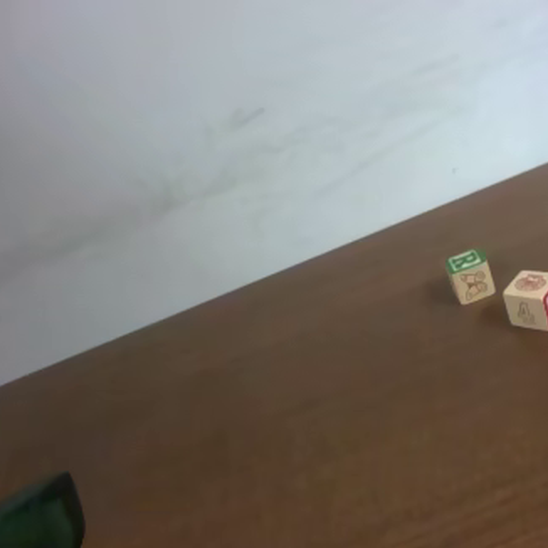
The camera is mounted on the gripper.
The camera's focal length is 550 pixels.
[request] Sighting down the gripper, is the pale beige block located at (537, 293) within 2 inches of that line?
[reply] nope
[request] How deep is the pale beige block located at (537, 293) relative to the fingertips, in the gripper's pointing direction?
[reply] 10.3 inches
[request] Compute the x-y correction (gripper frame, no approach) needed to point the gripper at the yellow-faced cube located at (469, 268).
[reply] 3.6 inches to the right, 3.5 inches down
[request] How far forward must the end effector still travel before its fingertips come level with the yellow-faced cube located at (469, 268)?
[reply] 12.7 inches
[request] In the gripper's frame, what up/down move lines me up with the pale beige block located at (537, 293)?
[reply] 3.3 inches down
